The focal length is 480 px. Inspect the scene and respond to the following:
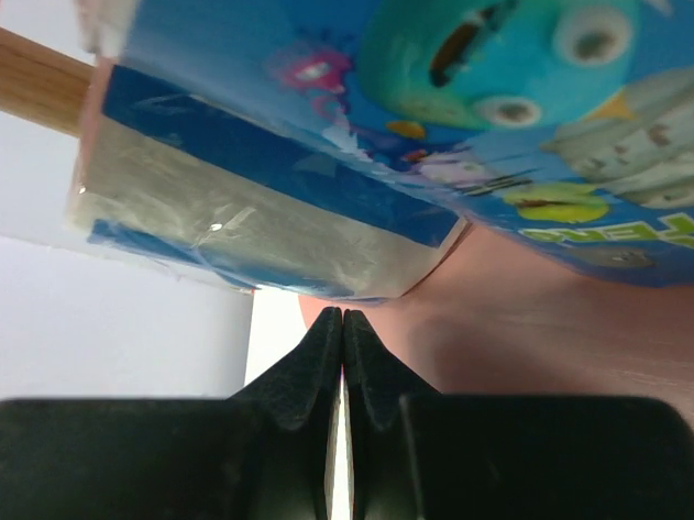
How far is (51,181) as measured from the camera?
1.923 ft

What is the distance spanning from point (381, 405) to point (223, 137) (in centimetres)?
6.6

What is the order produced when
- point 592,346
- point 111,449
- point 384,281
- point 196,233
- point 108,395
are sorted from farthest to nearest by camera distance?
point 108,395
point 384,281
point 196,233
point 592,346
point 111,449

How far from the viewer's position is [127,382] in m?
0.720

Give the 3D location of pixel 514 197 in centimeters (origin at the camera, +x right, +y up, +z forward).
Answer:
(2.2, 0.8, 6.1)

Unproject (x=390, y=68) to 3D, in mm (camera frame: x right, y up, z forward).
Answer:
(4, 17, 42)

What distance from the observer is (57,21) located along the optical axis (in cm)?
38.5

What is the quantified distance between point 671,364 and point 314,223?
3.29 inches

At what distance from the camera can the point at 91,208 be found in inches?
4.42

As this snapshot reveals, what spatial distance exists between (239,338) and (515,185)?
32.62 inches

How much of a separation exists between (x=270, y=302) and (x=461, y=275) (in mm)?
650

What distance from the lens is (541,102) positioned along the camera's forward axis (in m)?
0.042

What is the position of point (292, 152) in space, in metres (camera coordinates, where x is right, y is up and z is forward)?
(-0.013, 0.025, 0.109)

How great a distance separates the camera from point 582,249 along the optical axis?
0.076 meters

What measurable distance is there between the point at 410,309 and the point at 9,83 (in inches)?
6.49

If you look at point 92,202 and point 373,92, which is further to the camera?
point 92,202

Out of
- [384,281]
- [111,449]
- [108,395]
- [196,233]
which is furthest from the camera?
[108,395]

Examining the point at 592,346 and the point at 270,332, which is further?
the point at 270,332

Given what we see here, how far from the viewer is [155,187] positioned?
0.360 ft

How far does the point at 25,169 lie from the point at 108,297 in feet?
0.811

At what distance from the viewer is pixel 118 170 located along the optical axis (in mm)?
106

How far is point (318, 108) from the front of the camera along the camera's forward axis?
0.162 ft

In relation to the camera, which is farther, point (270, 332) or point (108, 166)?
point (270, 332)
